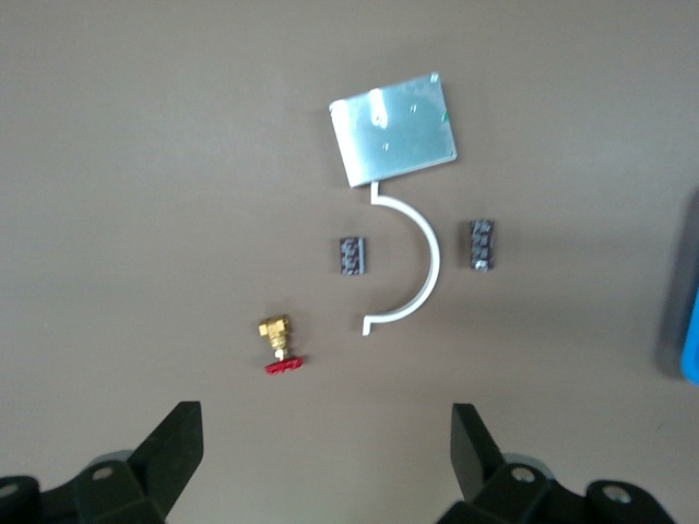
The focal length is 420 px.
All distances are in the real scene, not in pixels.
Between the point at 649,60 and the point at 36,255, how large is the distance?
835 millimetres

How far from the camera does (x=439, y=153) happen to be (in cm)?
49.6

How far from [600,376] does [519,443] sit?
14.6 cm

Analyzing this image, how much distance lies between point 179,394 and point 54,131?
0.399 m

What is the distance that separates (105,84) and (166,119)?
90 mm

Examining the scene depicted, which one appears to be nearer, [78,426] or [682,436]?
[682,436]

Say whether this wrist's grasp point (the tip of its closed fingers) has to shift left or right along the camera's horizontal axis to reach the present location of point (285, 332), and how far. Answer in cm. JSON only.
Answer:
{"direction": "left", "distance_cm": 8.1}

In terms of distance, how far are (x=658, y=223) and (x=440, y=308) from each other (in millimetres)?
294

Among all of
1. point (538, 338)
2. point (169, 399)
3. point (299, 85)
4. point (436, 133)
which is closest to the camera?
point (436, 133)

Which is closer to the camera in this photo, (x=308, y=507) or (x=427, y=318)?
(x=427, y=318)

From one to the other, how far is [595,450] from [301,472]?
0.425 m

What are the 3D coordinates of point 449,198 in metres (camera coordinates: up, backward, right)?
(0.088, -0.543, 0.124)

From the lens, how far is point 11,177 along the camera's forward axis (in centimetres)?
57.3

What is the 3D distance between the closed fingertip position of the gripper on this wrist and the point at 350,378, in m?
0.443

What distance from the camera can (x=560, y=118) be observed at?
1.695 ft

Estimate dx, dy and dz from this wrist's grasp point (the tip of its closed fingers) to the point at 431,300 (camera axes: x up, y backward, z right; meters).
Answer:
(0.016, -0.405, 0.116)

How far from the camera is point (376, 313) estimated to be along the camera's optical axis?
1.894 ft

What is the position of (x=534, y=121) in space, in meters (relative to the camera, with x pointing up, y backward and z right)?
(0.179, -0.519, 0.224)

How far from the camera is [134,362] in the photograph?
0.613 m

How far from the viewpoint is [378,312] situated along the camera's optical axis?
1.895 feet

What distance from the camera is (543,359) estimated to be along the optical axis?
57.5cm

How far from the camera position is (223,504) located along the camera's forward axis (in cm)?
64.9

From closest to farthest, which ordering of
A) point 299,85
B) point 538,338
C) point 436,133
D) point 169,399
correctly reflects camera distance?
point 436,133 < point 299,85 < point 538,338 < point 169,399

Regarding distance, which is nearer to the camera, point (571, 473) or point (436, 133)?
point (436, 133)

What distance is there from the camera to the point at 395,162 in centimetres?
50.1

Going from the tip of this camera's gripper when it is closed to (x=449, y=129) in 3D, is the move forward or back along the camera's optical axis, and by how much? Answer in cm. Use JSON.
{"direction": "forward", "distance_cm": 32.6}

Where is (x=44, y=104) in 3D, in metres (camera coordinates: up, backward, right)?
(0.214, -0.552, -0.406)
